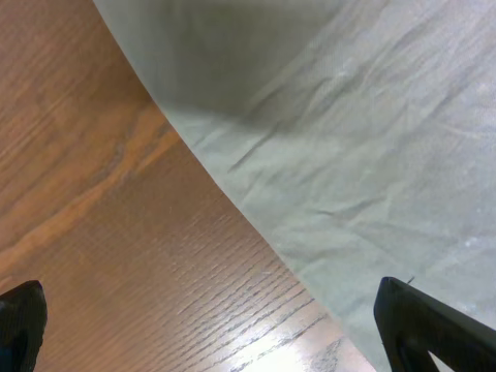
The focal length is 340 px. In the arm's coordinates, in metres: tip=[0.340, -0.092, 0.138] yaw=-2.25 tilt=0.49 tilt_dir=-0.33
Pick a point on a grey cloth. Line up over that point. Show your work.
Grey cloth: at (351, 106)
Going straight down, the gripper lands at: (246, 239)
Offset right in the picture ≈ 0.068 m
Offset up in the picture ≈ 0.087 m
Picture right, in the arm's axes = (cos(yaw), sin(yaw)) = (cos(-2.25), sin(-2.25)) = (-0.628, -0.778)
Picture up, in the arm's axes = (-sin(yaw), cos(yaw)) = (0.778, -0.628)
Move = offset right · picture right + offset up · picture up = 0.068 · (-0.628, -0.778) + 0.087 · (0.778, -0.628) = (0.025, -0.108) m
Goal = tip + move = (0.340, -0.092) + (0.025, -0.108) = (0.365, -0.200) m
Distance to move = √(0.025² + (-0.108)²) = 0.111 m
Already lined up (within 0.02 m)? 0.111 ≥ 0.02, so no
